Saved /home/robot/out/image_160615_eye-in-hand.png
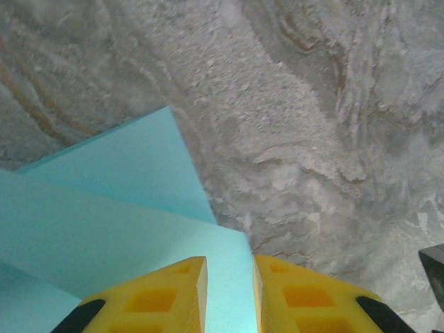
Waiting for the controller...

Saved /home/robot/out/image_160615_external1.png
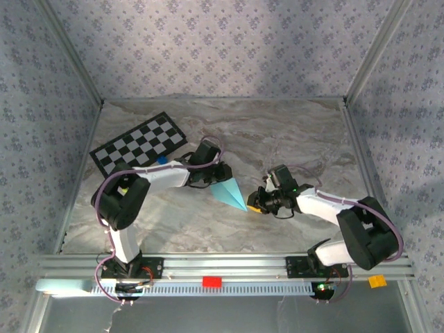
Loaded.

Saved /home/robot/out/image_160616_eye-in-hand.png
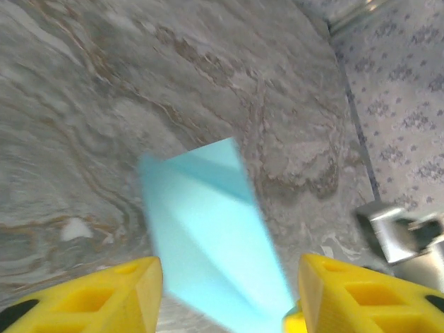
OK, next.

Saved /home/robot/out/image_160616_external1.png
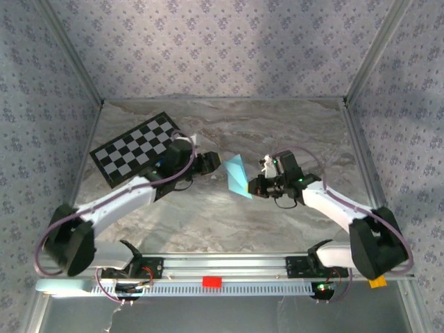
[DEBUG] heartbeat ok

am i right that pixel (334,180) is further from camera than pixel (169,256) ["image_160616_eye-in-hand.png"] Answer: Yep.
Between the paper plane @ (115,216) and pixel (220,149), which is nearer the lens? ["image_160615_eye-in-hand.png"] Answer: The paper plane @ (115,216) is closer.
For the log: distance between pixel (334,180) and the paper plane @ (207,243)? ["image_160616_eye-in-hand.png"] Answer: It comes to 36.3 centimetres.
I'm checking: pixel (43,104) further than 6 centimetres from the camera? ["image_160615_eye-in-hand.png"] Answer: Yep.
